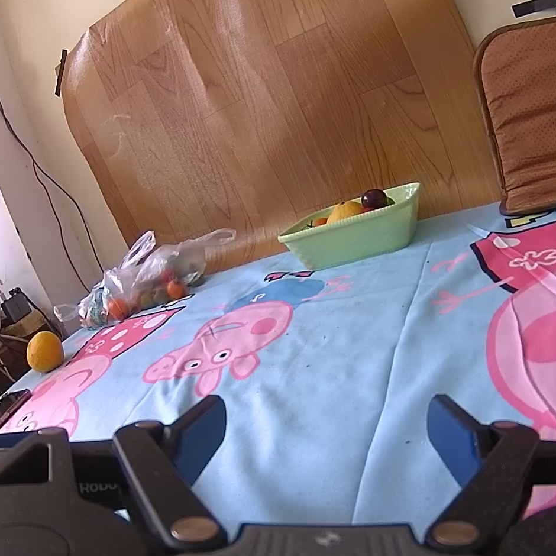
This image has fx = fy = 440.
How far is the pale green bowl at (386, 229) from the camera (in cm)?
50.0
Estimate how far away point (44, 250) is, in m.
0.809
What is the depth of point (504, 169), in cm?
53.7
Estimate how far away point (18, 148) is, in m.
0.758
